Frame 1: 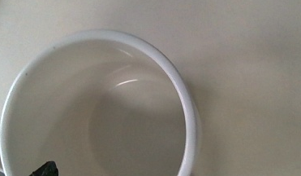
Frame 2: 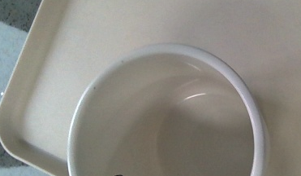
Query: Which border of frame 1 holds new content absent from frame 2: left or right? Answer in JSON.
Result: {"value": "right"}
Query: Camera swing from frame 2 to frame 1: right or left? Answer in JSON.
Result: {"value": "right"}
